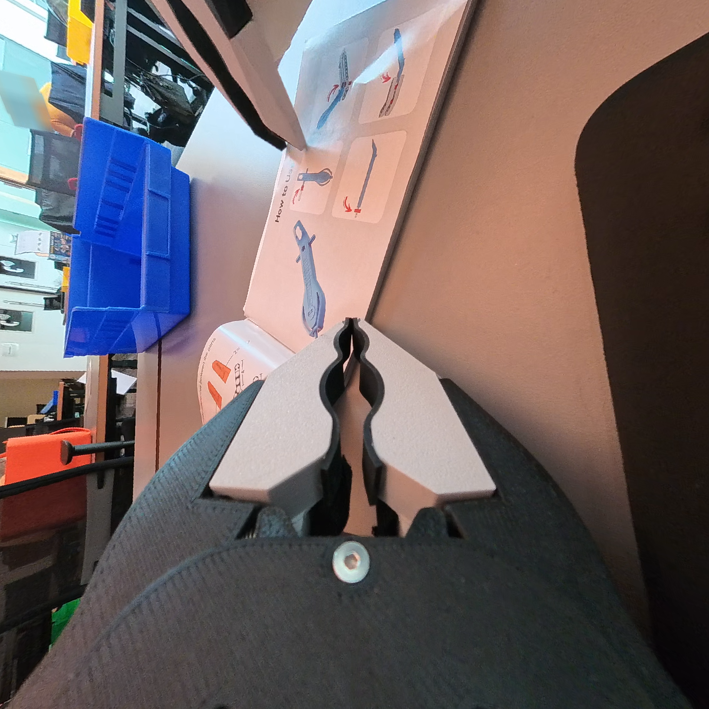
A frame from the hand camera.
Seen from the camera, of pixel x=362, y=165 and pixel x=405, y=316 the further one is pixel x=362, y=165.
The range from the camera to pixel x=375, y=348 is 0.111 m.
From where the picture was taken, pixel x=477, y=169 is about 0.116 m away.
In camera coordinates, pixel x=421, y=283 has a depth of 0.132 m.
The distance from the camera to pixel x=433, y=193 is 0.130 m.
